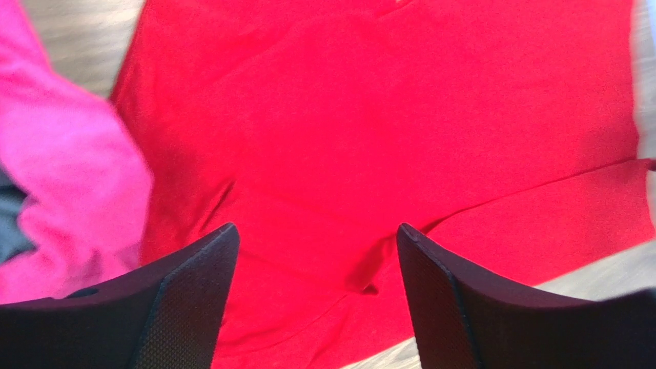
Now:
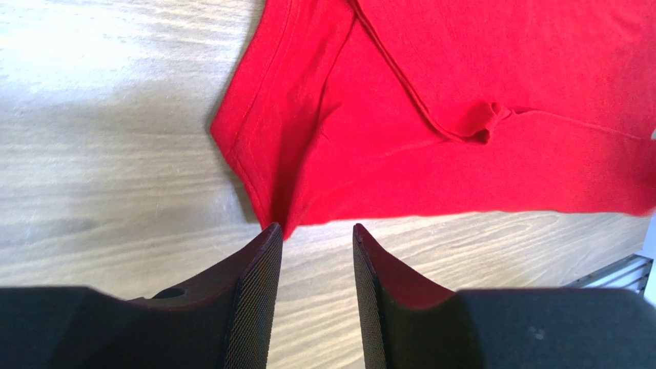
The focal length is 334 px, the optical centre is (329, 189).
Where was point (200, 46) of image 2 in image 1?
out of view
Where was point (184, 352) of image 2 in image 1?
on the gripper
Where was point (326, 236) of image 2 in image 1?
out of view
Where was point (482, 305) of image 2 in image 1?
on the gripper
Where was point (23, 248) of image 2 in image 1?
out of view
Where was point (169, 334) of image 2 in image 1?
on the gripper
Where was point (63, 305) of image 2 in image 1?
on the gripper
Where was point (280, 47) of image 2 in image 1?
out of view
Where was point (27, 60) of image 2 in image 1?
out of view
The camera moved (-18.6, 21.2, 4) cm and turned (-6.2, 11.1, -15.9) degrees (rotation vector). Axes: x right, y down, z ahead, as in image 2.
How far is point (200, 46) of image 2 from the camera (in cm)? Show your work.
In image 1: out of view, so can't triangulate
Estimated depth: about 17.3 cm
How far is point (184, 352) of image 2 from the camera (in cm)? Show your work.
In image 1: it moves with the camera, so can't triangulate
Estimated depth: about 5.6 cm
